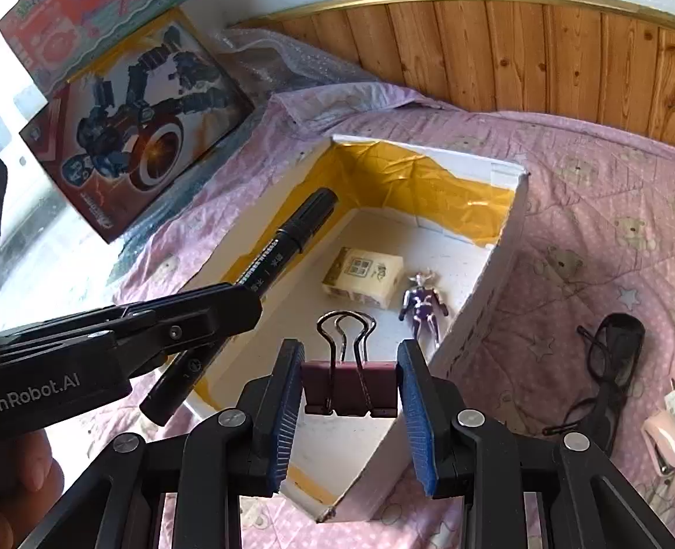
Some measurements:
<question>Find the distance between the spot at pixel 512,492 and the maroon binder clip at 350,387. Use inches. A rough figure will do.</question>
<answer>3 in</answer>
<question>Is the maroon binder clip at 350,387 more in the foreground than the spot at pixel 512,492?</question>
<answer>no</answer>
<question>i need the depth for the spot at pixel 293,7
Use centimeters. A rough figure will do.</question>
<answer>60 cm</answer>
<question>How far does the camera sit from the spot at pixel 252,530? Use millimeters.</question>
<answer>259 mm</answer>
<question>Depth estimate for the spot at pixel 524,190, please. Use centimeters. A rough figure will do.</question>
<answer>27 cm</answer>
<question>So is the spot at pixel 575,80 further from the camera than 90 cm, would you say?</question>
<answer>no</answer>
